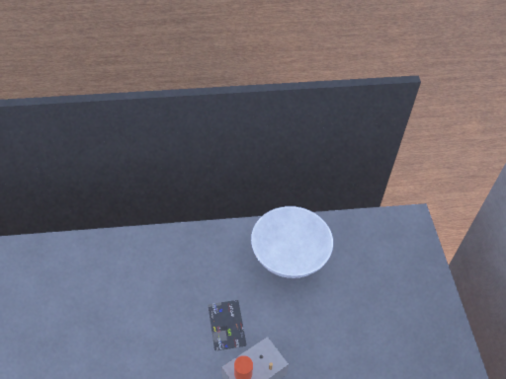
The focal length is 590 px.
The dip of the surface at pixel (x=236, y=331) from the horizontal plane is 0°.
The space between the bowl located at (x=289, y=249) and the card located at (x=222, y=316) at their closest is 7.4 cm.
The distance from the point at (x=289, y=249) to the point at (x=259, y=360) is 24.1 cm.
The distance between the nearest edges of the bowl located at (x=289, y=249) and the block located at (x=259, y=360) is 11.4 cm.
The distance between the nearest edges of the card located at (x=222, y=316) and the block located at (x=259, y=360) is 2.2 cm.
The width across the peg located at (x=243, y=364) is 2.8 cm.
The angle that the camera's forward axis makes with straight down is 38°.
